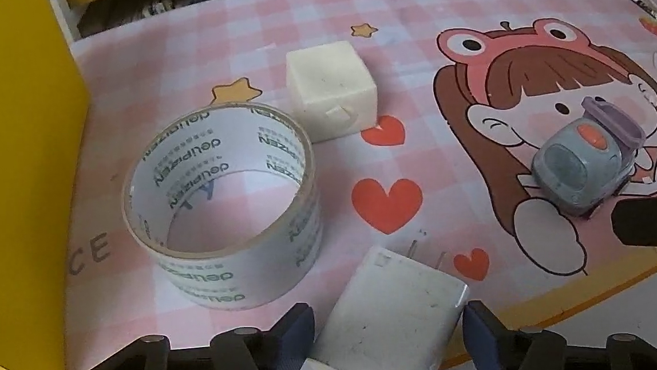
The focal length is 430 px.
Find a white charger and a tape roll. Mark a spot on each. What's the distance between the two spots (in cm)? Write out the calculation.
White charger: pixel (391, 331), depth ≈ 14.2 cm
Tape roll: pixel (224, 206), depth ≈ 20.1 cm
Offset in the image plane ≈ 9.3 cm
Depth offset = 20.1 - 14.2 = 5.9 cm
Distance = √(offset in the image plane² + depth offset²) = √(9.3² + 5.9²) = 11.0 cm
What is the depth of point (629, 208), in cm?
14.5
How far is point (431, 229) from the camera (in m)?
0.199
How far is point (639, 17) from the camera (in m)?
0.361
